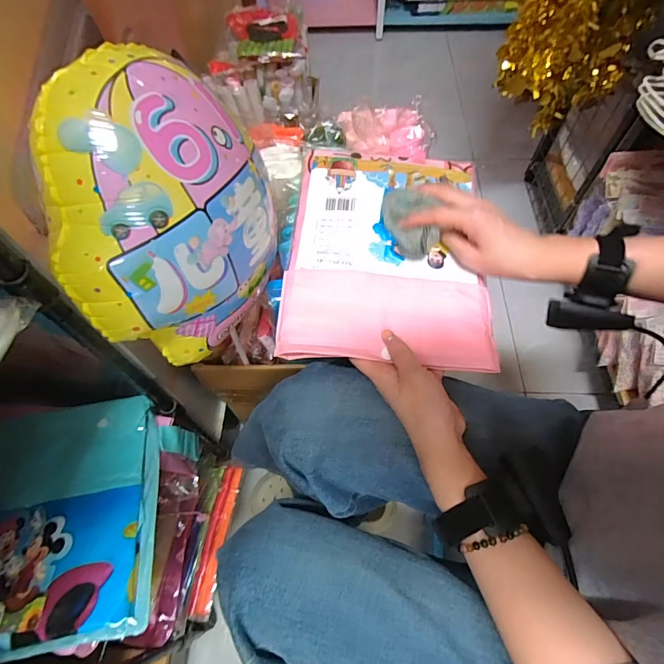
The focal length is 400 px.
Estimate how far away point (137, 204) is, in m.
0.273
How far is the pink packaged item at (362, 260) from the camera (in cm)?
42.7
